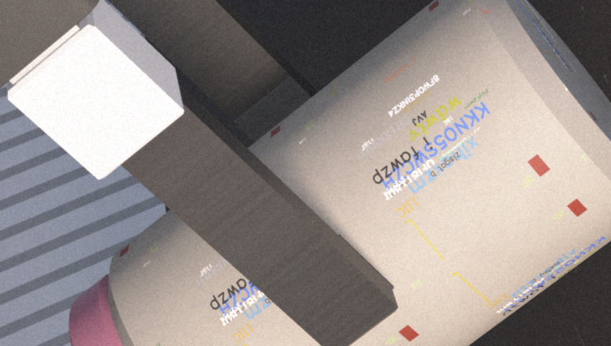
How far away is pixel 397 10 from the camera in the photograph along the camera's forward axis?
29.72 inches

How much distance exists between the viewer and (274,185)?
480mm

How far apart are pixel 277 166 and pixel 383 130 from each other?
3.3cm

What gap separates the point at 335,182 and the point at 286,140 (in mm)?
24

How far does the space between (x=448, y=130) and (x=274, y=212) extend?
0.175ft

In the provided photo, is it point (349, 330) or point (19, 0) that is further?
point (349, 330)

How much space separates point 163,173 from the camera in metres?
0.469

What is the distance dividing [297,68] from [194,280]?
347 millimetres

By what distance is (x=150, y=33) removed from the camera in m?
0.553

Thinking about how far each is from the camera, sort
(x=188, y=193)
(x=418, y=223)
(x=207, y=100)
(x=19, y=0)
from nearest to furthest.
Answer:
(x=19, y=0) < (x=188, y=193) < (x=418, y=223) < (x=207, y=100)

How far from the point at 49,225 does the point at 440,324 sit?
1.750 metres

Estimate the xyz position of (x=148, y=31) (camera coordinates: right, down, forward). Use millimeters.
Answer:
(-43, -39, 553)

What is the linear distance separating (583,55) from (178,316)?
7.39 inches

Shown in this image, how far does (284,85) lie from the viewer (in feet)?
1.863

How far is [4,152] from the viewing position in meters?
2.335

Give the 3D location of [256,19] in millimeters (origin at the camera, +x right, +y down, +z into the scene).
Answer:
(-22, -68, 885)

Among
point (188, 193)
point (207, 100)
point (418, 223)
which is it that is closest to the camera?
point (188, 193)

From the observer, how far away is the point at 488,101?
501 mm

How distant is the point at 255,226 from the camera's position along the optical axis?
481 millimetres

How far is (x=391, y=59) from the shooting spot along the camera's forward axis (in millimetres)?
522

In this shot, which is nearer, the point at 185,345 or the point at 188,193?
the point at 188,193

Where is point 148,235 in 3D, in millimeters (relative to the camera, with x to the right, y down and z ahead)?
(-43, 17, 549)

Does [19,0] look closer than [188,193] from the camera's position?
Yes
